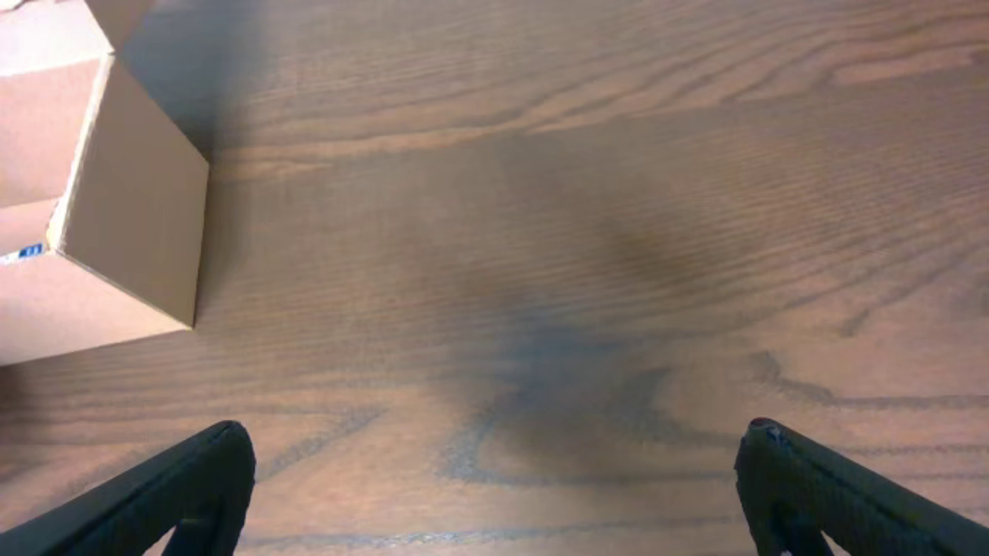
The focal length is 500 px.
left/right distance from the fingertips to the box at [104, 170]
I need it in centimeters.
Answer:
left 19.9 centimetres
Along the gripper's pointing direction, would the box lie beyond a 40 centimetres advance?
Answer:
nope
